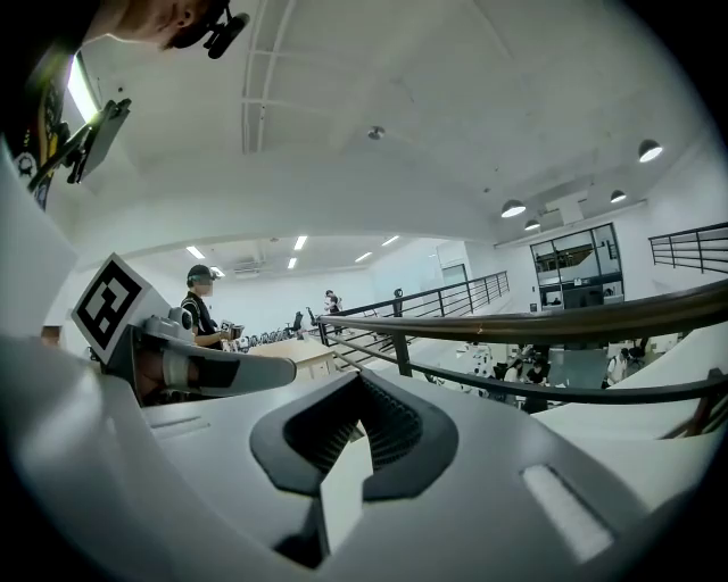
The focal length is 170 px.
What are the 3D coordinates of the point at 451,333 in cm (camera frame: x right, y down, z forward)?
(30.7, 15.9, 55.3)

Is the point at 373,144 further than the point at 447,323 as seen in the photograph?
Yes

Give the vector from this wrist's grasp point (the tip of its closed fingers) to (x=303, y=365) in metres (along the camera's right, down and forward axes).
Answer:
(-0.482, 0.577, 1.179)

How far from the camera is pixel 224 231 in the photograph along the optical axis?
5.453 ft

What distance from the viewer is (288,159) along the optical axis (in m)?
2.029

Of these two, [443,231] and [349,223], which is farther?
[443,231]

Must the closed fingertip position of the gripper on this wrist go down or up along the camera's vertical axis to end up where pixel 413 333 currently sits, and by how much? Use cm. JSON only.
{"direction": "down", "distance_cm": 14.6}

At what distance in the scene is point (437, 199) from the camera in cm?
355.9

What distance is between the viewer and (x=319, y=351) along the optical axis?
148.3 centimetres

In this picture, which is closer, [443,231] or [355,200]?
[355,200]

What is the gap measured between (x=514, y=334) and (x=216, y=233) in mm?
2597

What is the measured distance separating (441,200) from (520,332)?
4.238 m

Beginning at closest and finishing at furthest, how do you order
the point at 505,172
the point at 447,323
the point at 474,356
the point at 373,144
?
the point at 447,323 < the point at 373,144 < the point at 505,172 < the point at 474,356

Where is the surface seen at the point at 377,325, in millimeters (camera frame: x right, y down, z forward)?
(78, 213, 956)

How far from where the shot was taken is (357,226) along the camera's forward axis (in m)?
2.603

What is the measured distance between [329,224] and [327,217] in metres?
0.106

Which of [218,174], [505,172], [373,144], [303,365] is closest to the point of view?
[303,365]

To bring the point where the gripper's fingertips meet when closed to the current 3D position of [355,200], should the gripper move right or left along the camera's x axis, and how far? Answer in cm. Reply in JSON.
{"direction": "left", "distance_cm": 11.8}

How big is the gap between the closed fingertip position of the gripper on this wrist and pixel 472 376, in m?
0.646

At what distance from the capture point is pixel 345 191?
2480 millimetres

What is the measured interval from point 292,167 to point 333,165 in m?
0.660

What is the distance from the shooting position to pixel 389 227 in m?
2.905

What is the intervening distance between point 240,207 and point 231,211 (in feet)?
0.415

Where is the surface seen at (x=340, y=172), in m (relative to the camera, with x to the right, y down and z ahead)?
(-0.362, -1.861, 2.433)

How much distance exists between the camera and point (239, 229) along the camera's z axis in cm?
175.5

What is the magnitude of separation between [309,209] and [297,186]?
38.2 centimetres

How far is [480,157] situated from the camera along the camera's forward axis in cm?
250.6
